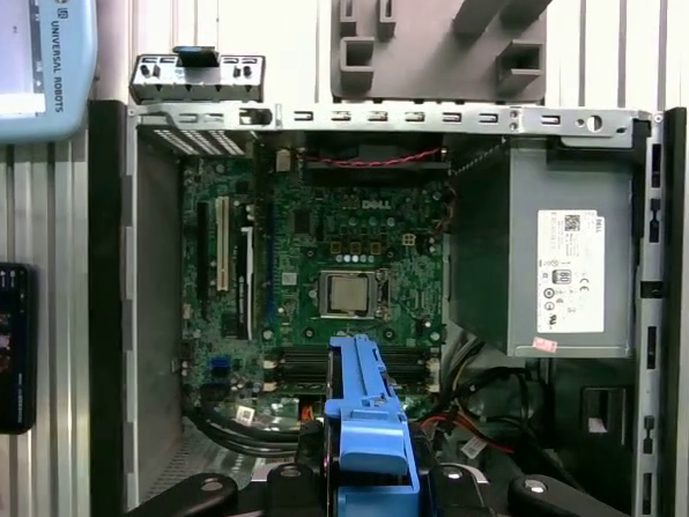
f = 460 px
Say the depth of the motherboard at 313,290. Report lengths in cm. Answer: Roughly 42.4 centimetres
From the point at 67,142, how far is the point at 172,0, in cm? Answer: Roughly 17.1 centimetres
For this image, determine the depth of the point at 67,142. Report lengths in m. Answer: Roughly 0.436 metres
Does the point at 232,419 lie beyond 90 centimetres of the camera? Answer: No
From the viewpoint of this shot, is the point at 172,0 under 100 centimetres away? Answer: Yes
